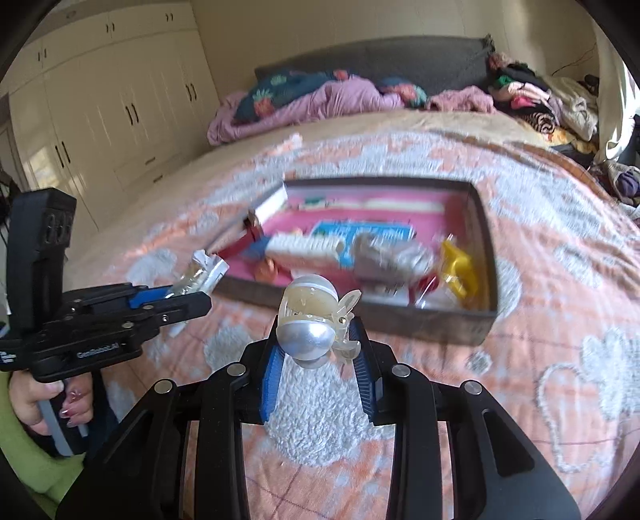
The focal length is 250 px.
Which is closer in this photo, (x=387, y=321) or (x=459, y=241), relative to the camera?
(x=387, y=321)

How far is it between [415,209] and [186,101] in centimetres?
279.7

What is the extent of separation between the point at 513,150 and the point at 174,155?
264.6 cm

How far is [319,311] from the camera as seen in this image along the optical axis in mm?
95

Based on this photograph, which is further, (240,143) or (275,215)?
(240,143)

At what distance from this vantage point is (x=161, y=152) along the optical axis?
1.873 m

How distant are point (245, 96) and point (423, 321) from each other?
169.9 cm

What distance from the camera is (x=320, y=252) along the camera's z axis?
221mm

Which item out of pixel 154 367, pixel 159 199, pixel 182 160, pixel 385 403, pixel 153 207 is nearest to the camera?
pixel 385 403

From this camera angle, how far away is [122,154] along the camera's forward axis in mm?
1501

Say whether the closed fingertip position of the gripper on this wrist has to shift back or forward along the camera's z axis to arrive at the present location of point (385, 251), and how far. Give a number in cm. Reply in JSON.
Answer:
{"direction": "forward", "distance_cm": 5.7}

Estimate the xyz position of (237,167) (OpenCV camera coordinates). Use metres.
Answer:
(-0.265, -0.314, 0.737)

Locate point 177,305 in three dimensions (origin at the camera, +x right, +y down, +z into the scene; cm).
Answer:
(-9.4, 2.9, 14.4)

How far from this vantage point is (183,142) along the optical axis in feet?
6.802

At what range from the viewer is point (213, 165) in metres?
0.951

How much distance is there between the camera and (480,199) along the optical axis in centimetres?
23.3

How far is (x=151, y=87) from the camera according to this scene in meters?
1.504

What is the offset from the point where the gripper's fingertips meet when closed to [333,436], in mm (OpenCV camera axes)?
(9, 80, 6)

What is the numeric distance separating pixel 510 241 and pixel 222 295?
1.091ft

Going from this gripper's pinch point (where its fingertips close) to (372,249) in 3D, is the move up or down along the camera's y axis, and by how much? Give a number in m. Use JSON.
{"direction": "up", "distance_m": 0.047}

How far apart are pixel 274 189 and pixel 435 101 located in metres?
1.207

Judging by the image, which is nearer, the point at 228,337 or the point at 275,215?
the point at 228,337

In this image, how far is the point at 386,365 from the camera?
0.080m

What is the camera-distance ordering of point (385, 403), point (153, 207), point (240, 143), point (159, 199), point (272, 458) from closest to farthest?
point (385, 403), point (272, 458), point (153, 207), point (159, 199), point (240, 143)

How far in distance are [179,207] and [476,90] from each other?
1679 millimetres

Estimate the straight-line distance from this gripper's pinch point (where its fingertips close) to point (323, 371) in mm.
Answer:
67

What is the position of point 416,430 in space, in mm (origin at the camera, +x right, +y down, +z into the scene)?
(25, 42, 48)
